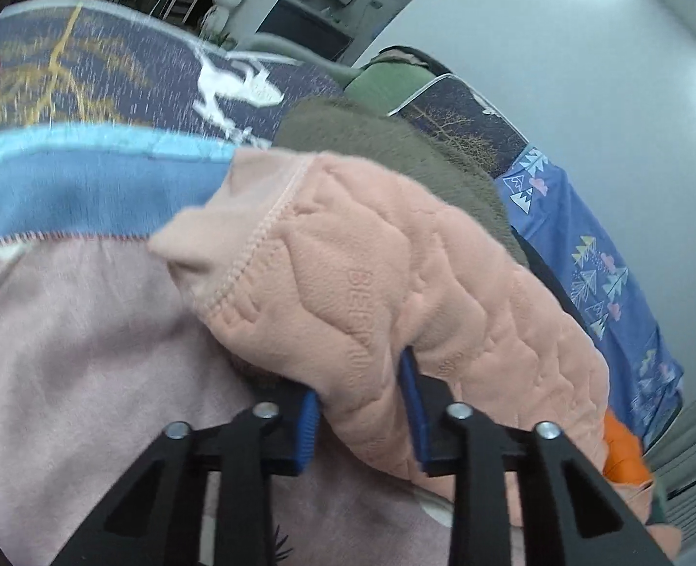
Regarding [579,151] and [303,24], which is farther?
[303,24]

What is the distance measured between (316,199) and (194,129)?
0.23 meters

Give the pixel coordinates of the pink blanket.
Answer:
(69, 382)

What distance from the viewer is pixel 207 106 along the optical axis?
27.8 centimetres

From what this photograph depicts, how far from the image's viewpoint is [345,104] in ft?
0.98

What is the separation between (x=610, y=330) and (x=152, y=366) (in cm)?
127.1

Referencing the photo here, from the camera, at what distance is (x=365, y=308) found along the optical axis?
0.306ft

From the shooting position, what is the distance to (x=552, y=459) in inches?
2.05

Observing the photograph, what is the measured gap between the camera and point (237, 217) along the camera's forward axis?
0.342 ft

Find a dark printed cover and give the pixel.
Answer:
[118, 76]

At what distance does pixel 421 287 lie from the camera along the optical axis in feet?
0.35

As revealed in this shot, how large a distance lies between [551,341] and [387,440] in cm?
9.5

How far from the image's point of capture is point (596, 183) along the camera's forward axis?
0.83 metres

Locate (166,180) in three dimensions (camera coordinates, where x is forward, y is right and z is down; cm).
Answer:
(17.4, -12.9, -7.1)

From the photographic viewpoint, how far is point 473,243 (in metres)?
0.12

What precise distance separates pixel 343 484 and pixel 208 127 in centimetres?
33.3

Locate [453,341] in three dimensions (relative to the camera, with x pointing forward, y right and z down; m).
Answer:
(0.110, 0.041, 0.023)

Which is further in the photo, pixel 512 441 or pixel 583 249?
pixel 583 249

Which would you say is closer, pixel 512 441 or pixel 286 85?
pixel 512 441

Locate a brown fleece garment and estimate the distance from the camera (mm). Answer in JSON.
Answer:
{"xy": [385, 139], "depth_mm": 254}
